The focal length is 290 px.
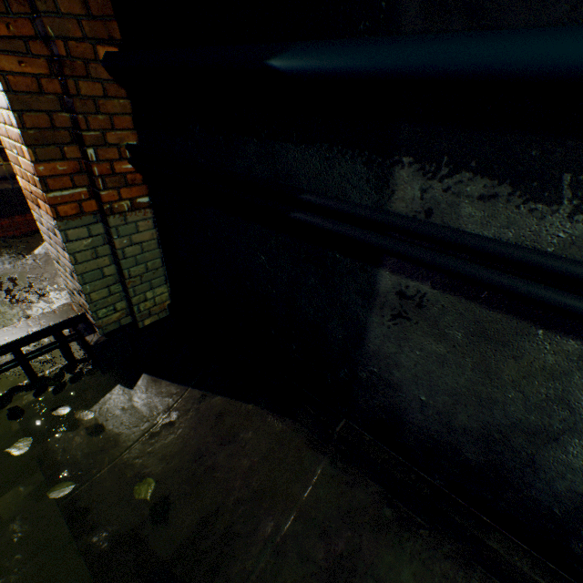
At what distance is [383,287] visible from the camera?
1.38 meters

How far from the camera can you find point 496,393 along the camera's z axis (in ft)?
4.06

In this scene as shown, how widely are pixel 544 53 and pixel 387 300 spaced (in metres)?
0.94

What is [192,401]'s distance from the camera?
2.47m

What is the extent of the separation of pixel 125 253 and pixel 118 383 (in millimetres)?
1229

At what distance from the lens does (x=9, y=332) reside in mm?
2434

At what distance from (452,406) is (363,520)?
96cm

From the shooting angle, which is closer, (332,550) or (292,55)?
(292,55)

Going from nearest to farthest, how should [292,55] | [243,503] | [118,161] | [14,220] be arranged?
1. [292,55]
2. [243,503]
3. [118,161]
4. [14,220]

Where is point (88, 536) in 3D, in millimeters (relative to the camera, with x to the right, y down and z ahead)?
(-1278, 1548, 1838)

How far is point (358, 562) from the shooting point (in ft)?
5.46

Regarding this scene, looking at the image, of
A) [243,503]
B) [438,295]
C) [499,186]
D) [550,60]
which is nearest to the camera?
[550,60]

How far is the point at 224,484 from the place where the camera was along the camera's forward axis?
204 cm

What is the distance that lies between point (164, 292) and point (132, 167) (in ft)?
3.79

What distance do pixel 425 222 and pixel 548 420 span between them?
925 millimetres

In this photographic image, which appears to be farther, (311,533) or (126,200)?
(126,200)

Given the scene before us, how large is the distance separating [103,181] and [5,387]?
2206 mm

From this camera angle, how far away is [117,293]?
2.65 meters

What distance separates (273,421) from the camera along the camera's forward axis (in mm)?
2197

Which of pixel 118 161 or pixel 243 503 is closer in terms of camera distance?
pixel 243 503

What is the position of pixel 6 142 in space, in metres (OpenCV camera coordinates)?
(-2.06, -1.08, 2.11)

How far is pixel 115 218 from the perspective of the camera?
2238 millimetres

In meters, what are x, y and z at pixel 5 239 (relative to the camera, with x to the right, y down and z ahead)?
(-7.51, -1.37, 7.64)
